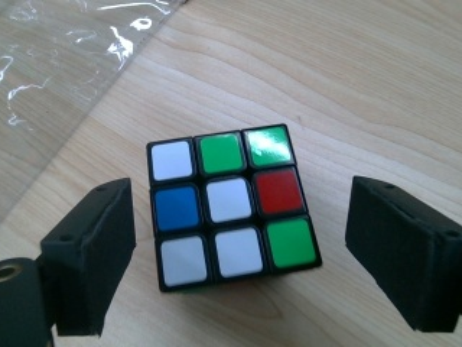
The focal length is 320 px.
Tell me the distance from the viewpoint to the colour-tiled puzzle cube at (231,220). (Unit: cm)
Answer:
11.0 cm
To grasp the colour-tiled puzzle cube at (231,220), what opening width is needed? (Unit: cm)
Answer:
5.4 cm
